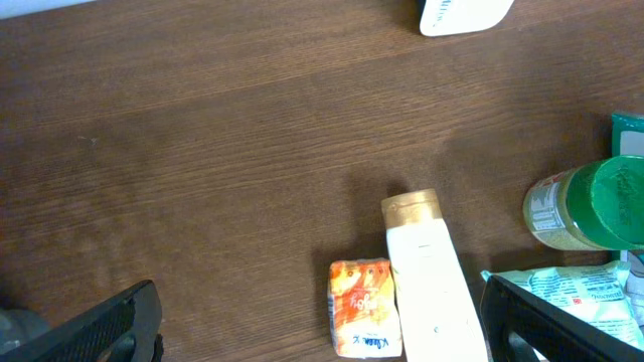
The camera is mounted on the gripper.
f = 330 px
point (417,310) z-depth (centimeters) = 25.5
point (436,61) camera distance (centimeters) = 34.4
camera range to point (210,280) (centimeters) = 29.8
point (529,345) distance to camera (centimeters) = 7.3
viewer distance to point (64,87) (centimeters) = 34.4
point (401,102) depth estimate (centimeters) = 33.4
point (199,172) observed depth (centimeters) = 32.1
